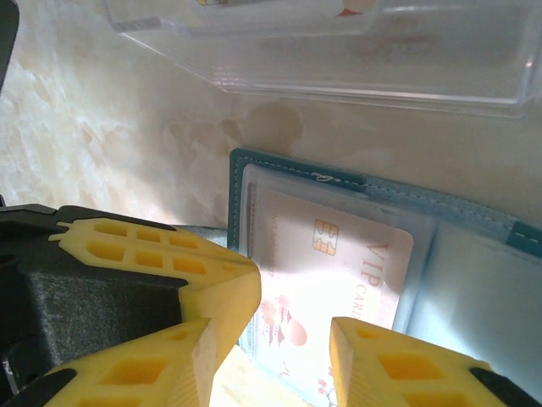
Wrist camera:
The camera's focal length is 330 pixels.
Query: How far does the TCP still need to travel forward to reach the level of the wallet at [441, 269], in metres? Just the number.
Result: 0.012
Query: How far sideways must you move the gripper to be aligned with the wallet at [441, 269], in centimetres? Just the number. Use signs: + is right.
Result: 5.0
